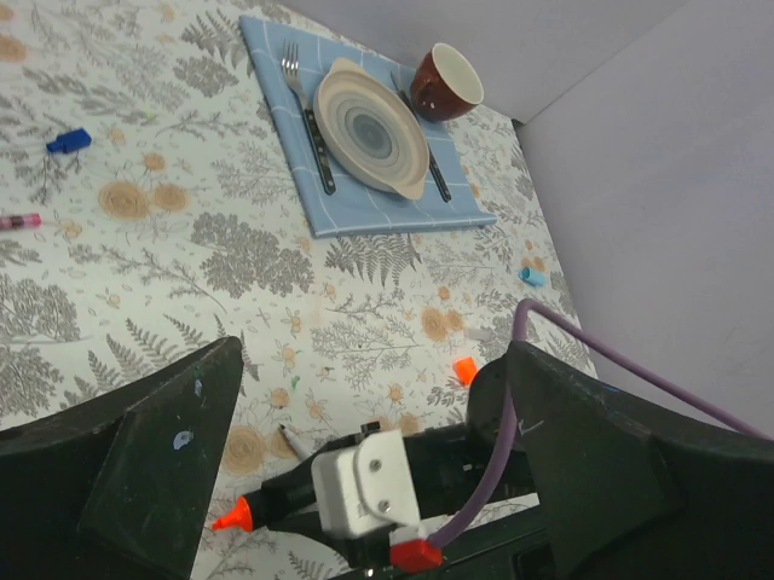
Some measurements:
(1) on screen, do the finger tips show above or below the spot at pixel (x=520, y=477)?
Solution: above
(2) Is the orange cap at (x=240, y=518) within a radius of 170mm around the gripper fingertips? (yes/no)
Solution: no
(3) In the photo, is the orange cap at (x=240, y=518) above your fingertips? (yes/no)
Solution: no
